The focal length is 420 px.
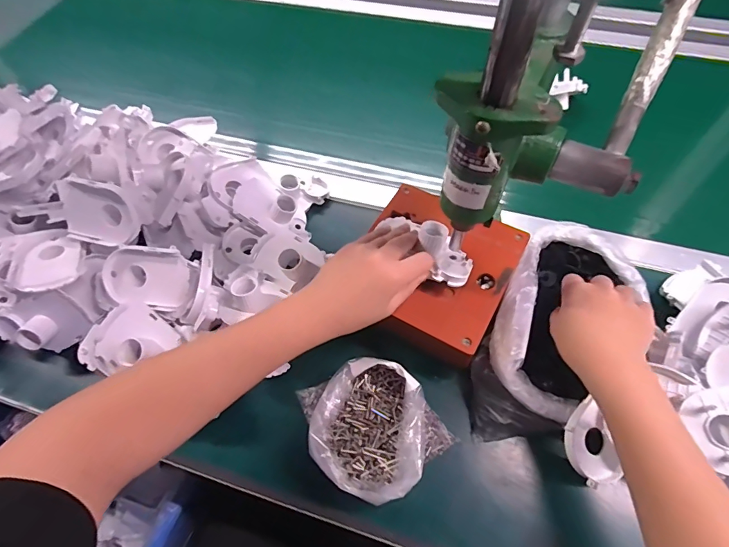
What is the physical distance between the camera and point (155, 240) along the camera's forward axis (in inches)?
19.28

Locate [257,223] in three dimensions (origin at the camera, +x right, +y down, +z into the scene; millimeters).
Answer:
(-123, -57, 479)

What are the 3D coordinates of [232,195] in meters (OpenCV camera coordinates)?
(-0.156, -0.092, 0.492)

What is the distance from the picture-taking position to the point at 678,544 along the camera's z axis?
10.77 inches

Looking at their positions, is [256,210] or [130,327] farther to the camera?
[256,210]

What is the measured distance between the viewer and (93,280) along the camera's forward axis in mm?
447

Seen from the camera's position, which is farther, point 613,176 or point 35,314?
point 35,314

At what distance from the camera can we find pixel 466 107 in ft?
0.827

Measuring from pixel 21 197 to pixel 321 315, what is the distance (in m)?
0.405

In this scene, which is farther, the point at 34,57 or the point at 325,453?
the point at 34,57

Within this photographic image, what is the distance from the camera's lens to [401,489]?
1.114 ft

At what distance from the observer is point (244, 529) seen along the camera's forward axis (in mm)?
539

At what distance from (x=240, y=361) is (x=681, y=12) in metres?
0.380

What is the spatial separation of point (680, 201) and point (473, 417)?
0.812 meters

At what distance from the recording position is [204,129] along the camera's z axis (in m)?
0.571

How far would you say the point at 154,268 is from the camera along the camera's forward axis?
0.434 m

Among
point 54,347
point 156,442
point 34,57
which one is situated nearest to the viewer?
point 156,442

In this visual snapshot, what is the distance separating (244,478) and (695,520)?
34.5cm

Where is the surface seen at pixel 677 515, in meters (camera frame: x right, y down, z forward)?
(0.209, 0.161, 0.278)

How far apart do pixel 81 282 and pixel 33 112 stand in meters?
0.258

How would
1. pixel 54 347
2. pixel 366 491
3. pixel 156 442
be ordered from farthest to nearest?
pixel 54 347 > pixel 366 491 > pixel 156 442

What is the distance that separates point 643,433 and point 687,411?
2.57 inches

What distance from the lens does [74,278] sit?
42.8 cm
